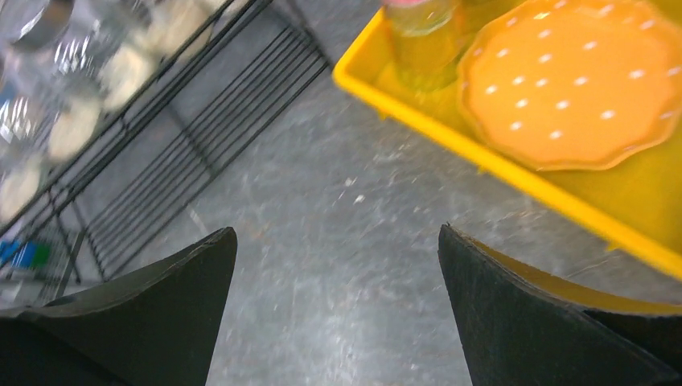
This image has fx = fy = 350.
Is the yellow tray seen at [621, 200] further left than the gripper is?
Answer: No.
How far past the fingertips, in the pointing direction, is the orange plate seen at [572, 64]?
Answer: About 23.4 centimeters.
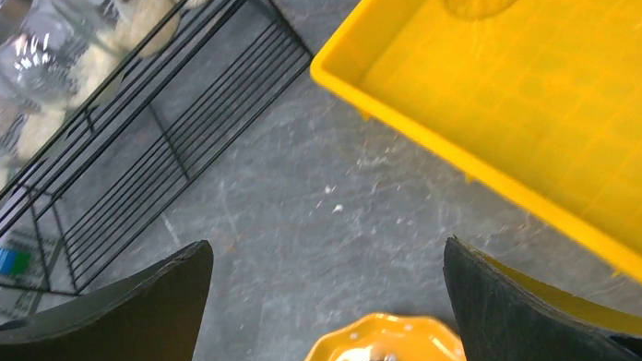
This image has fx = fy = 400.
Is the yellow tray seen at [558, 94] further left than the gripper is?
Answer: No.
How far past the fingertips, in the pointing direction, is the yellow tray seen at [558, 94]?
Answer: About 20.6 centimeters.
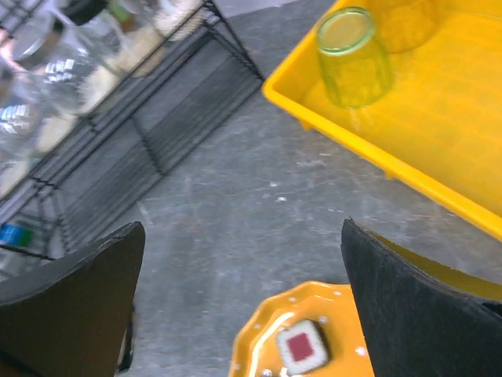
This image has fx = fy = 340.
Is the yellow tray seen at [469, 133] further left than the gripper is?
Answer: No.
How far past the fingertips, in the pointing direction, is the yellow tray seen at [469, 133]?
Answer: About 18.5 centimeters.
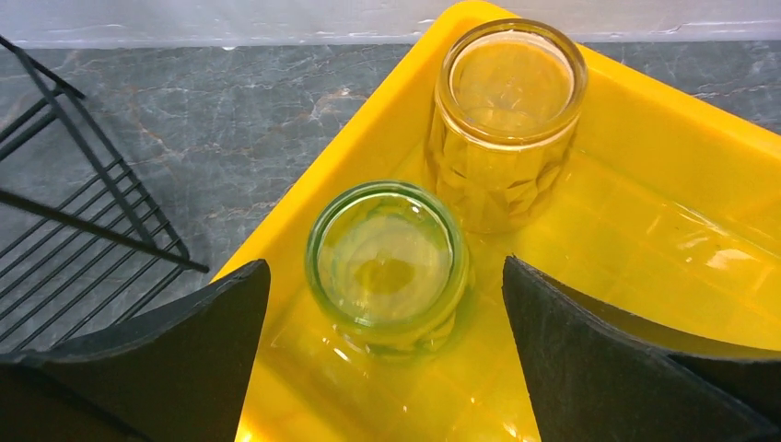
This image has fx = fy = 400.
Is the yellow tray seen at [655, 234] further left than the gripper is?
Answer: No.
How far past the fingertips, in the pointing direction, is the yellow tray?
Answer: About 5.4 centimeters.
